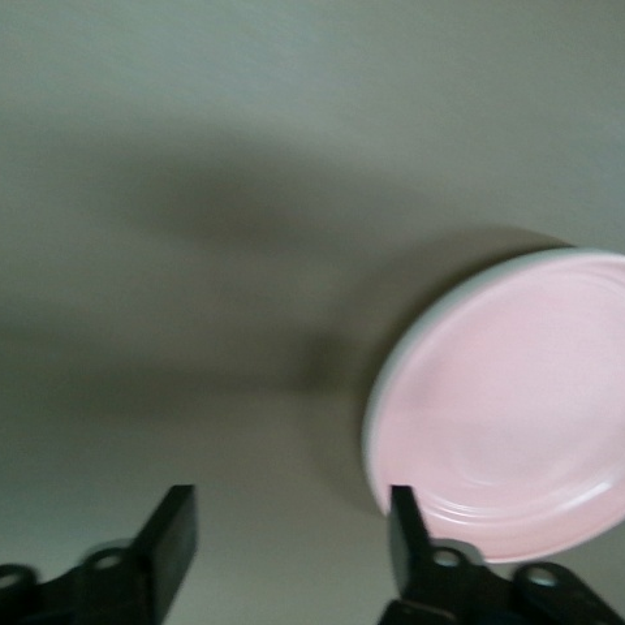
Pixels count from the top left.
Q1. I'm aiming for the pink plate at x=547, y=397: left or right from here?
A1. right

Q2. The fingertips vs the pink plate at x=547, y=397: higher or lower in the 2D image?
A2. lower

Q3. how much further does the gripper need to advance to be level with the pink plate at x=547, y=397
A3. 128 mm

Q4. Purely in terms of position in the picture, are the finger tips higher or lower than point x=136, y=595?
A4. higher

